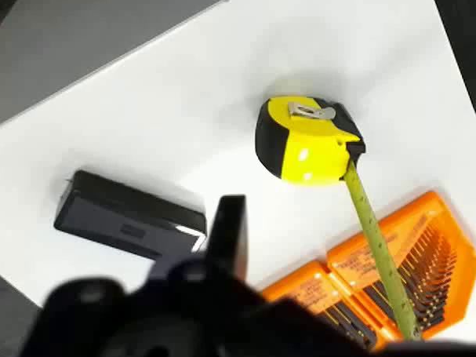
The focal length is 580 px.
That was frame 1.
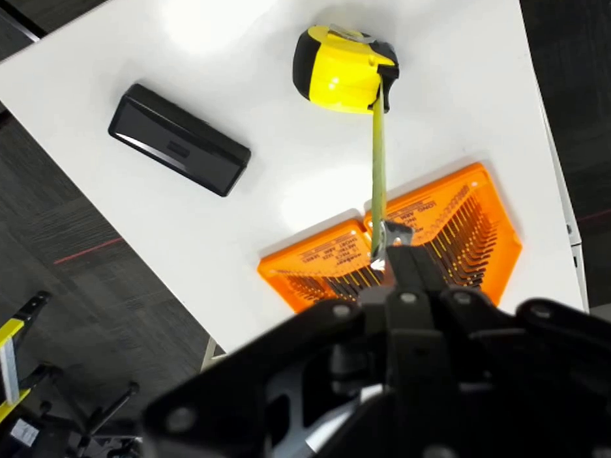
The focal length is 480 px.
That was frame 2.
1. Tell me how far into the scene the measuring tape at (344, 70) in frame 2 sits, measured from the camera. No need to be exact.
Roughly 333 mm from the viewpoint.
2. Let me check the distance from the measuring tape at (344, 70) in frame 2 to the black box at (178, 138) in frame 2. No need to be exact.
approx 178 mm
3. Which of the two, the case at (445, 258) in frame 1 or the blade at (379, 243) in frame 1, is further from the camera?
The farther one is the case.
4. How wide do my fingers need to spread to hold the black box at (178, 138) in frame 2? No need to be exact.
It measures about 53 mm.
